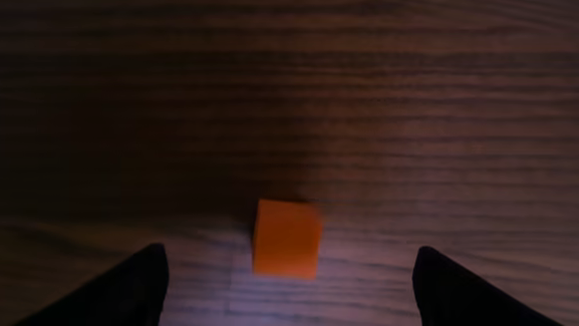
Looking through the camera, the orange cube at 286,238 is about 13.4 cm away.
